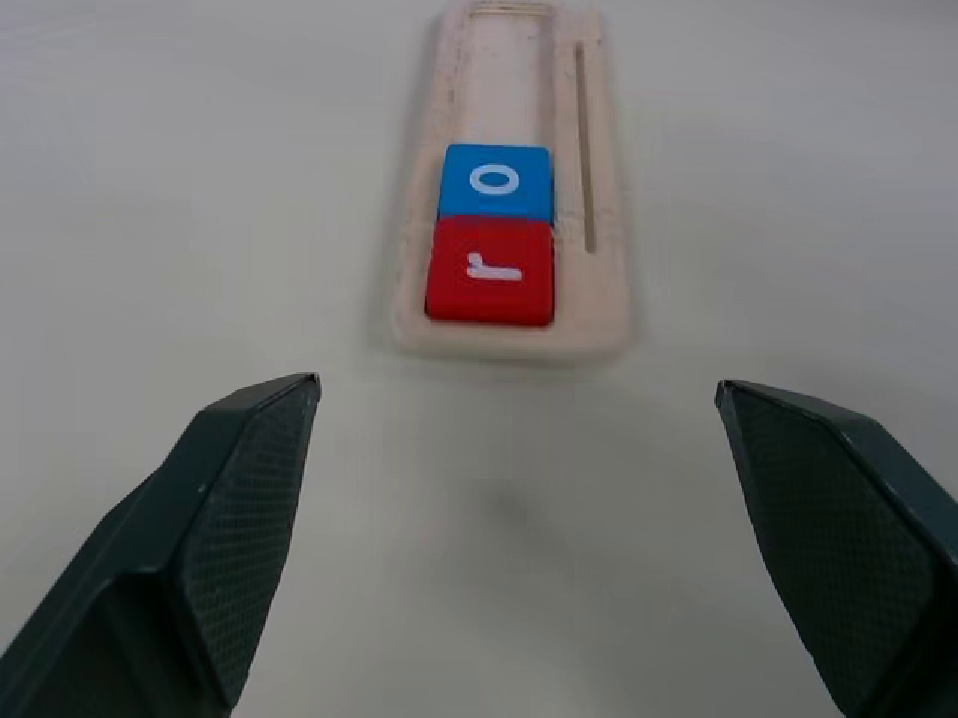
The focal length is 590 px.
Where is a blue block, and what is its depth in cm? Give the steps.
Location: (490, 180)
Endpoints: (441, 180), (551, 184)
Apparent span = √((551 - 441)² + (184 - 180)²) = 110 px
Actual span ≈ 3.4 cm
Distance = focal length · actual span / apparent span = 590 · 3.4 / 110 = 18.2 cm
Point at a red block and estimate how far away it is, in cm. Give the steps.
Location: (490, 269)
Endpoints: (429, 266), (553, 274)
Apparent span = √((553 - 429)² + (274 - 266)²) = 124 px
Actual span ≈ 3.5 cm
Distance = focal length · actual span / apparent span = 590 · 3.5 / 124 = 16.7 cm
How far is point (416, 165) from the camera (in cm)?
19.7
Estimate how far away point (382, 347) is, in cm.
16.1
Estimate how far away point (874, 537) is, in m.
0.06
